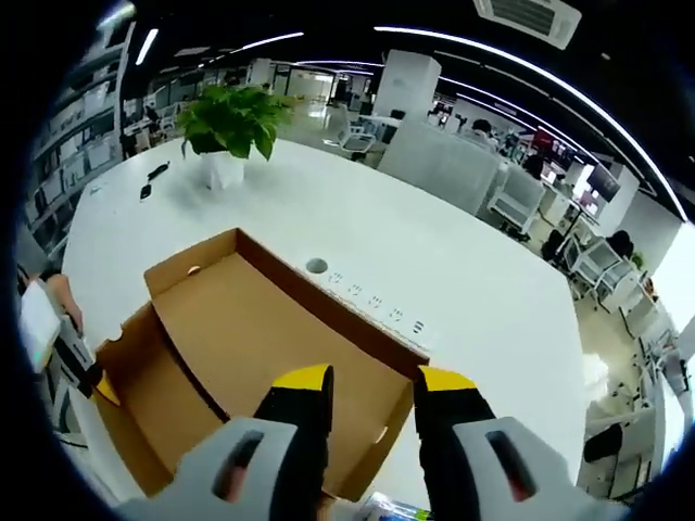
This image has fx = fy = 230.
### how far away is the potted plant at (228, 130) from the camera in this shot
Roughly is fine.
427 mm

### how far away is the surface at (335, 255) from the camera in this shot
Roughly is fine.
456 mm

### how far away is the surface at (480, 97) from the camera in this shot
Roughly is fine.
4165 mm

### how far away is the surface at (506, 214) from the camera in this shot
Roughly is fine.
2062 mm

### how far away is the surface at (438, 288) from the camera in this shot
Roughly is fine.
451 mm

### how far away is the surface at (326, 193) from the camera in this shot
Roughly is fine.
649 mm

